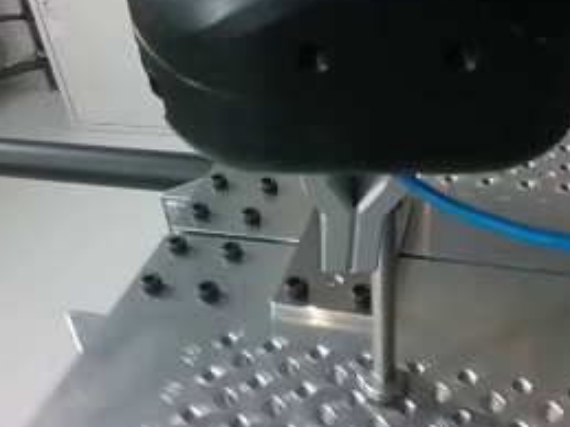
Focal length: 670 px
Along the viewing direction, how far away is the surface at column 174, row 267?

Roughly 33.4 cm.

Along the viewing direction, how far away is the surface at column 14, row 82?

Roughly 225.8 cm.

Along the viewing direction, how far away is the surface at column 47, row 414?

Roughly 26.7 cm.

